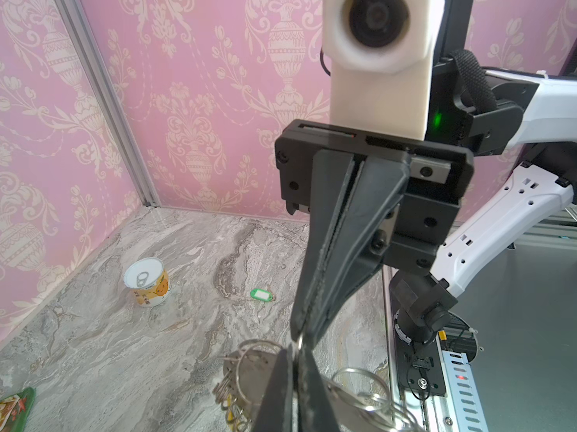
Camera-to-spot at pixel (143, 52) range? 61.8 cm
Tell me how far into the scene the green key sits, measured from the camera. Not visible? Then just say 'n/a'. 56.3 cm
